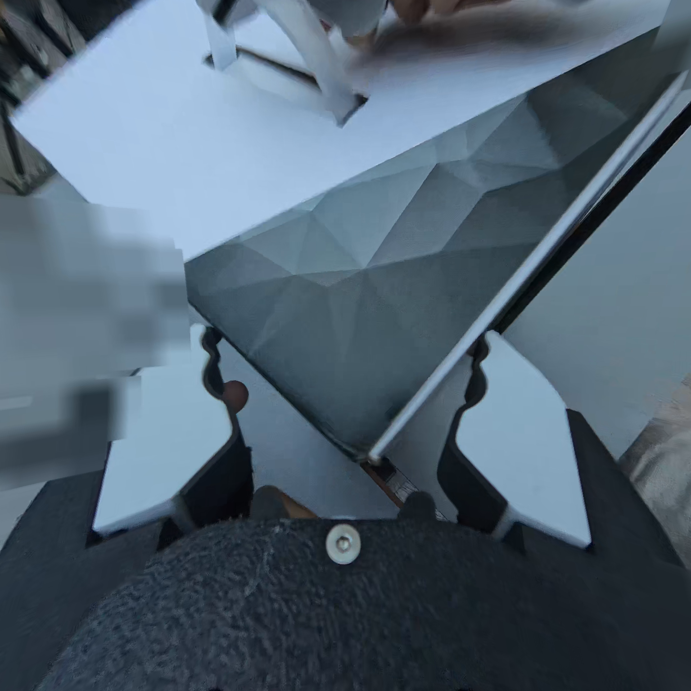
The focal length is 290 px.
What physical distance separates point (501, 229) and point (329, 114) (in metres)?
0.100

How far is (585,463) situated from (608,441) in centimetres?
31.2

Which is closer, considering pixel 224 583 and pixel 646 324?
pixel 224 583

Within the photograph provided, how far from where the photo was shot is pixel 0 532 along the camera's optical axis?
0.247m

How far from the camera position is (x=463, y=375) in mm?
333

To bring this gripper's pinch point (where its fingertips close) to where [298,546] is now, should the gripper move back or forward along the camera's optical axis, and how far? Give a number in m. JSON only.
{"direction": "back", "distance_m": 0.094}

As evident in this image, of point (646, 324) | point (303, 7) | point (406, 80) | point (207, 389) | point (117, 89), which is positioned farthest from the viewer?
point (646, 324)

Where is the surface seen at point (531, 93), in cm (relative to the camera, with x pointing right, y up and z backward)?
(8.9, 12.1, -13.9)

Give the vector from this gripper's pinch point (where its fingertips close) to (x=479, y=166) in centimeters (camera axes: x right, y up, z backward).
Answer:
(7.2, 8.3, -1.1)

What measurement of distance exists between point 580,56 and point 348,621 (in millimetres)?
205

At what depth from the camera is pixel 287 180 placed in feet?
0.487

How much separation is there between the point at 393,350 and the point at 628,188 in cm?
46.7

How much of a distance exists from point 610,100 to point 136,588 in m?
0.223

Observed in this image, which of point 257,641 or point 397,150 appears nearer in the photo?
point 257,641

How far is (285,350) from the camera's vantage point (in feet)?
0.361

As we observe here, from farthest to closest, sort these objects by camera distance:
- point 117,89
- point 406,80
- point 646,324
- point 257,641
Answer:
point 646,324, point 117,89, point 406,80, point 257,641

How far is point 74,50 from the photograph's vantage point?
1293 mm

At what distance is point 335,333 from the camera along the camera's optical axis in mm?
116

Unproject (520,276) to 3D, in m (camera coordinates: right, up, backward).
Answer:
(0.072, 0.028, -0.120)

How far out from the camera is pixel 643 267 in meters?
0.333

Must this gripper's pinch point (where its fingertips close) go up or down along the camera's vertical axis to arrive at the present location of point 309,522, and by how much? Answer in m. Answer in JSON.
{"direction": "down", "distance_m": 0.043}

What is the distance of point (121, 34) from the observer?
0.695ft

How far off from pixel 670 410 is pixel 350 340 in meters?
0.371

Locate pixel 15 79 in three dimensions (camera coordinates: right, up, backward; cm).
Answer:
(-255.6, 205.9, -224.6)

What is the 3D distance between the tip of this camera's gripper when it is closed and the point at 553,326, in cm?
30.6

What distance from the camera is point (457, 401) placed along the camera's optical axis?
0.328 meters

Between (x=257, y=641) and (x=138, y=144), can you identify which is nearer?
(x=257, y=641)
